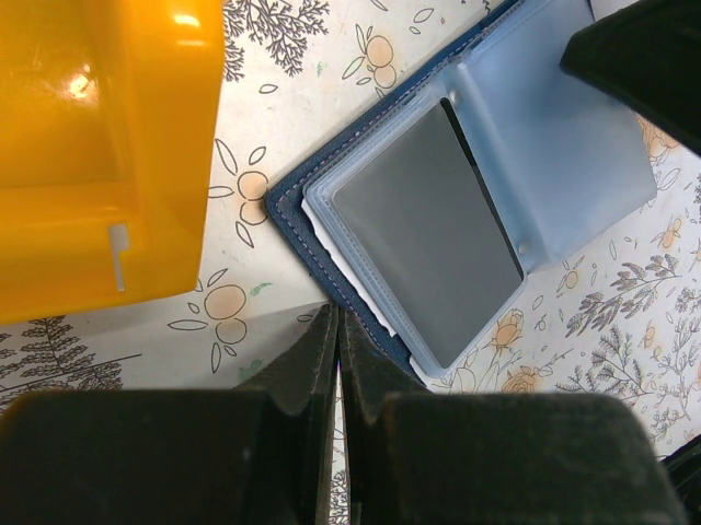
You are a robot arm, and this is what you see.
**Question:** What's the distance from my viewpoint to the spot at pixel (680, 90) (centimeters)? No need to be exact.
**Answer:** 13

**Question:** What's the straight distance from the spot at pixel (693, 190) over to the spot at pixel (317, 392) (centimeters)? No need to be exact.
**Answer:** 29

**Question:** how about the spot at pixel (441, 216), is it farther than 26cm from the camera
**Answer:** No.

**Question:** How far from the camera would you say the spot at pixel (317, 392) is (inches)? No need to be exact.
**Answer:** 3

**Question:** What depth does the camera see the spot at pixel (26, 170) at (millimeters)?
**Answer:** 100

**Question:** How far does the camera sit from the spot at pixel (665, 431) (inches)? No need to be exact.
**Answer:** 12

